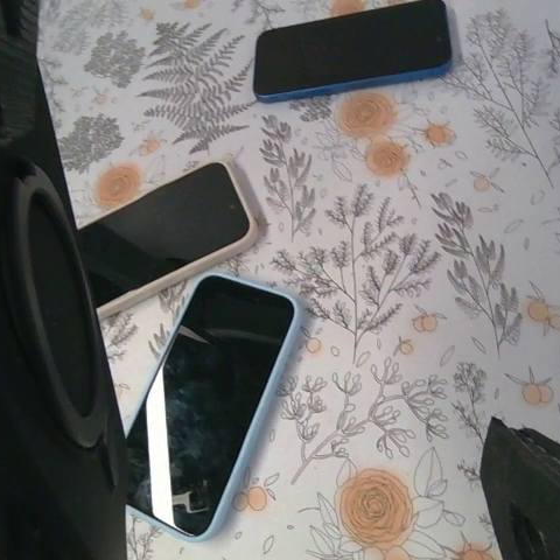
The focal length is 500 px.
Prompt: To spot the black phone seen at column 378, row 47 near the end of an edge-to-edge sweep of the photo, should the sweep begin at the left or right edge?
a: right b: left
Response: b

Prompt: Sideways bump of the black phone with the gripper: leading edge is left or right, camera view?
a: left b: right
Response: b

